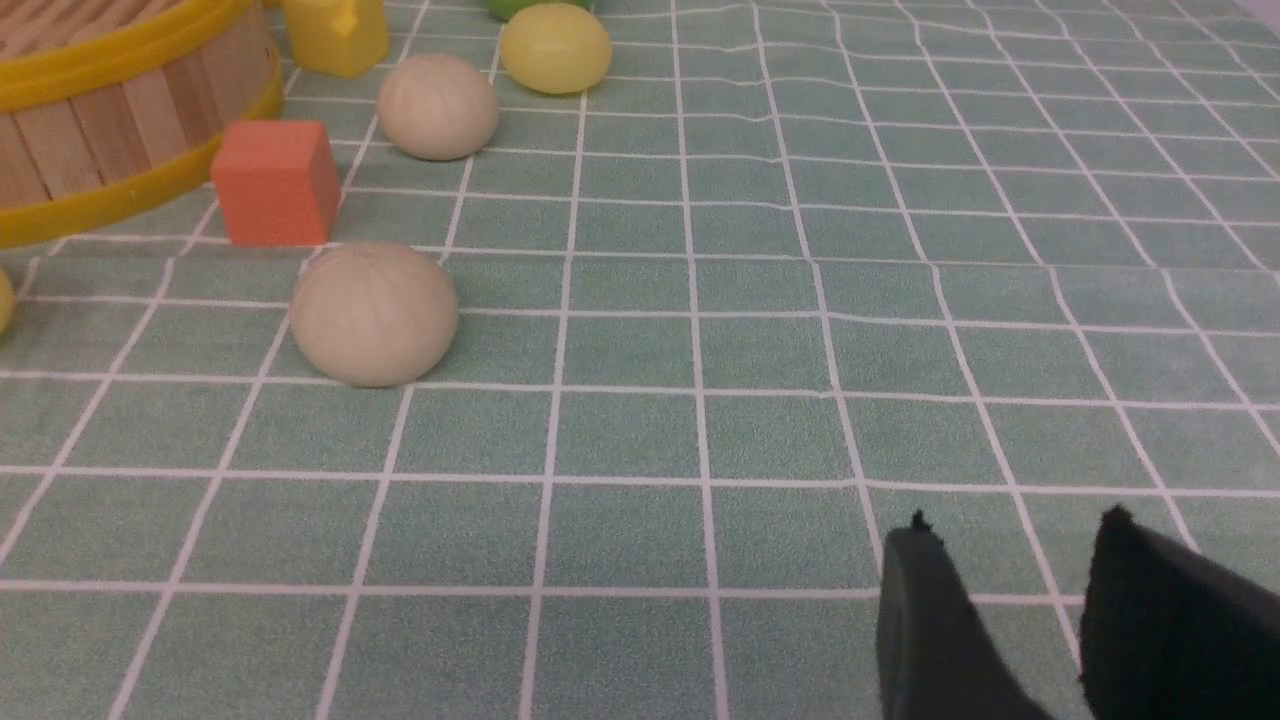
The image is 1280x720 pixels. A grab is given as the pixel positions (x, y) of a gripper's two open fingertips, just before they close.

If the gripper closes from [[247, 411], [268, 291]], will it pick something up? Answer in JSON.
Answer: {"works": false, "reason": "misses"}

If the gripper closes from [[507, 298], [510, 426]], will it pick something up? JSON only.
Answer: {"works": false, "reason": "misses"}

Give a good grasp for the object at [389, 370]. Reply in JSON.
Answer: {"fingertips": [[253, 355], [500, 318]]}

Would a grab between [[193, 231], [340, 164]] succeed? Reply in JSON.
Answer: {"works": true}

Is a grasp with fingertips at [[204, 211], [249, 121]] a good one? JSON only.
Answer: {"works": false, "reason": "slips"}

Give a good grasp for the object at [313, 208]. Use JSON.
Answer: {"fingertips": [[211, 203], [360, 205]]}

